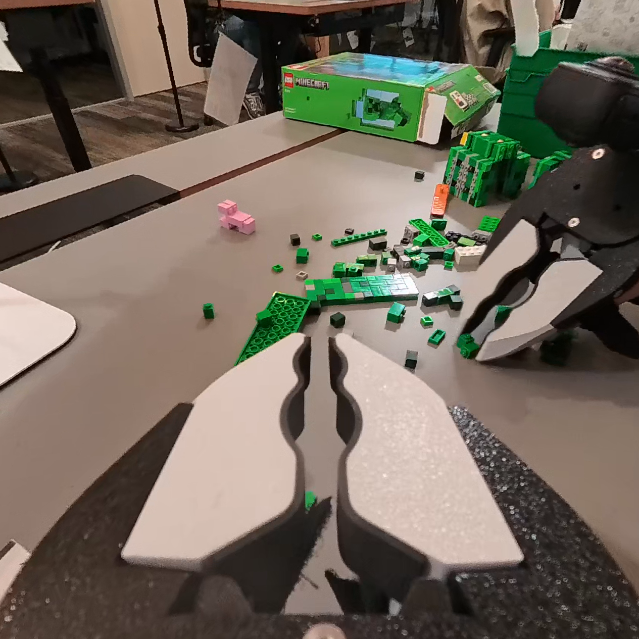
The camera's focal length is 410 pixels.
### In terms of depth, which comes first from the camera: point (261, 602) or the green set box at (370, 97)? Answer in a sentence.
Between point (261, 602) and the green set box at (370, 97), the one closer to the camera is point (261, 602).

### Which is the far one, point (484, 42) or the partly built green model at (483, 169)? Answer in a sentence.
Of the pair point (484, 42) and the partly built green model at (483, 169), the one farther out is point (484, 42).

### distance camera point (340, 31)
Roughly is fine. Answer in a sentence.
From the viewpoint of this photo, point (340, 31) is 2.58 m away.

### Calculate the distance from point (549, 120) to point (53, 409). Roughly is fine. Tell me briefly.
From point (549, 120) to point (53, 409) it is 0.33 m.

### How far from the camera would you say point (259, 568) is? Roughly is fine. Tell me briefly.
The camera's distance to point (259, 568) comes out to 0.07 m.

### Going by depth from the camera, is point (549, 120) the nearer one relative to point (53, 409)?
Yes

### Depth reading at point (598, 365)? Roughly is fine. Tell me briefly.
Point (598, 365) has a depth from the camera of 0.30 m.

